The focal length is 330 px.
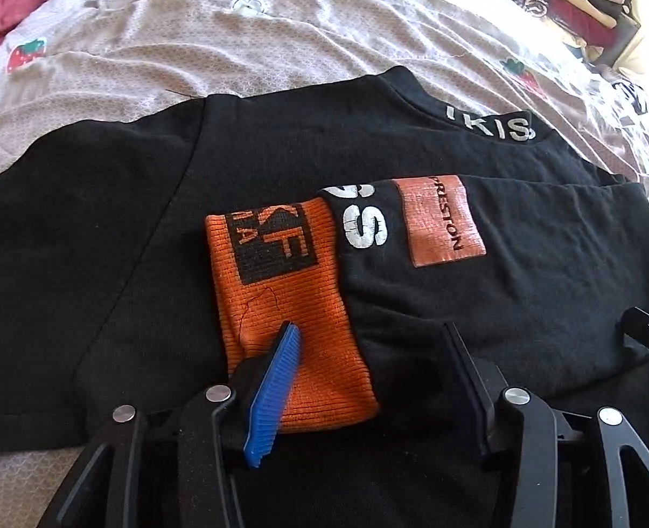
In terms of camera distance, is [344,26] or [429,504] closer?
[429,504]

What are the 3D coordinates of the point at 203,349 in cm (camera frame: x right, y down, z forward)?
(-4.2, 2.9, 10.6)

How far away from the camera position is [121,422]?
6.6 cm

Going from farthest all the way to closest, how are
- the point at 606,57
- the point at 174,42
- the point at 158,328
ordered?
the point at 606,57
the point at 174,42
the point at 158,328

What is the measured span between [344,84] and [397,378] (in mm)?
165

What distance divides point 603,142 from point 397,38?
0.290 m

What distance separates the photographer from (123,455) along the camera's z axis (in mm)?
55

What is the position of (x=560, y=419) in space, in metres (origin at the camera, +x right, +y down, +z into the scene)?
(0.061, 0.042, 0.064)

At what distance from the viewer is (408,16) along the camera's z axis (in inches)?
11.01

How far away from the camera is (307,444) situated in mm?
99

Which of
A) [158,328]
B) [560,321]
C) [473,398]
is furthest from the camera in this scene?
[560,321]

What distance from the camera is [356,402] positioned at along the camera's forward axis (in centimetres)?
10.4

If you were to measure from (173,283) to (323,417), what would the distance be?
0.071m

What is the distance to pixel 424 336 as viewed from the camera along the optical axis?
11.9 centimetres

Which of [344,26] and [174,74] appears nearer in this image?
[174,74]

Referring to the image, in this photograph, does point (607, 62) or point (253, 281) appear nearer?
point (253, 281)

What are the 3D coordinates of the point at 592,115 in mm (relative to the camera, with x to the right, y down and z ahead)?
(332, -188, 285)

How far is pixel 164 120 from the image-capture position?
147mm

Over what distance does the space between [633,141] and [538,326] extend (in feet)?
1.475

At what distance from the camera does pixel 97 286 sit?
0.344 ft

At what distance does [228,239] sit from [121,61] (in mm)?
196

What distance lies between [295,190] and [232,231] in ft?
0.122

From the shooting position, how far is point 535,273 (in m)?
0.153
